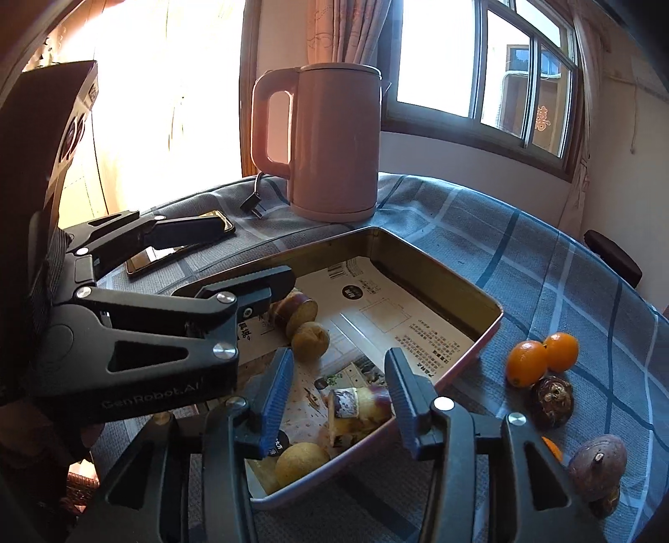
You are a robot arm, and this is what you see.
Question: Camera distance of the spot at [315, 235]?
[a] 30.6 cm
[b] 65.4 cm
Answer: a

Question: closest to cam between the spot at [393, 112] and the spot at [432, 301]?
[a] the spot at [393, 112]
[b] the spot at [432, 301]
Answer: b

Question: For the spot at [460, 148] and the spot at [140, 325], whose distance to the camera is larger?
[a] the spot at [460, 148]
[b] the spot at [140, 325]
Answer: a

